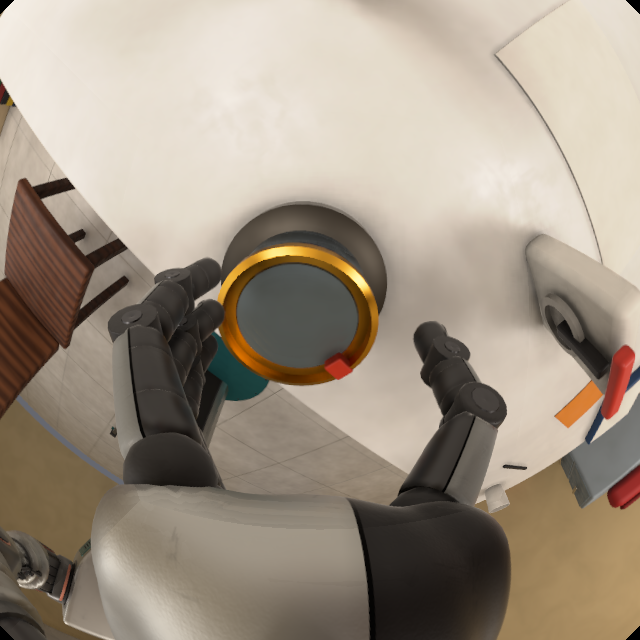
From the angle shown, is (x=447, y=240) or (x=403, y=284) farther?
(x=403, y=284)

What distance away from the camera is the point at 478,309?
26.5 centimetres

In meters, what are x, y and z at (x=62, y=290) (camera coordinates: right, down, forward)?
(-0.824, -0.094, 0.567)

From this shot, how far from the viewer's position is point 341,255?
0.175 metres

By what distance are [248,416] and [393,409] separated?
1.461m

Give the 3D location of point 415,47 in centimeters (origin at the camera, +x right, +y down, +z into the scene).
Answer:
(8.1, -23.2, 13.1)

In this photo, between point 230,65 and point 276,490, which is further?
point 276,490

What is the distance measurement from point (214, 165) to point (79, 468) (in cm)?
532.1

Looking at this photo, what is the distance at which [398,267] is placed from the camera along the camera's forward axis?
0.802ft

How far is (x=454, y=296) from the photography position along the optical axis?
258 millimetres

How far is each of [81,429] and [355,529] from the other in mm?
3791

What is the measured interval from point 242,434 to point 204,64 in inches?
76.81

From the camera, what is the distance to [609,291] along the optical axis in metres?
0.116

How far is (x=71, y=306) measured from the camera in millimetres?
598

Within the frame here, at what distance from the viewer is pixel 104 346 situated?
1.353m

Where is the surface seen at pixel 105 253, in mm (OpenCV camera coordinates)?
(-688, -213, 644)

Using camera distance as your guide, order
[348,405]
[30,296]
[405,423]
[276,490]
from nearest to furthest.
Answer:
[348,405] < [405,423] < [30,296] < [276,490]

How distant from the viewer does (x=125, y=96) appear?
0.145m

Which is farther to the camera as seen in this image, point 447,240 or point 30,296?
point 30,296

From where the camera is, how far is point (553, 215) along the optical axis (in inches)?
7.81

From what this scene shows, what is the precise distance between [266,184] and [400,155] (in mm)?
118

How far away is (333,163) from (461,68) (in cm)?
15.8

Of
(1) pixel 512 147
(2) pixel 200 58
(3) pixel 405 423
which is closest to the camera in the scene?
(2) pixel 200 58
